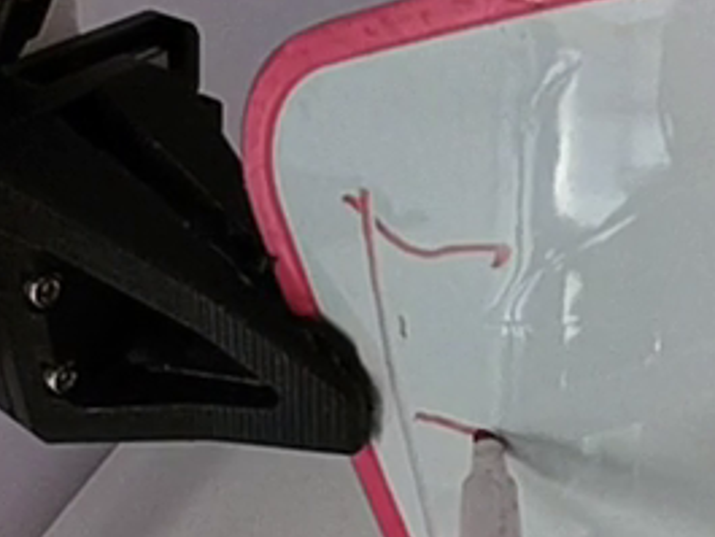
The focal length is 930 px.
What depth does the camera see the short fresh stroke at? No need to be exact.
Answer:
The short fresh stroke lies at roughly 14 centimeters from the camera.
How far off is the spot at pixel (276, 408) from whoever took this picture? No need to be exact.
Answer:
From the lens, the spot at pixel (276, 408) is about 16 centimeters away.
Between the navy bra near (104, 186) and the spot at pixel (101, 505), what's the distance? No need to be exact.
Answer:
I can't answer that: there isn't a navy bra in the photo.
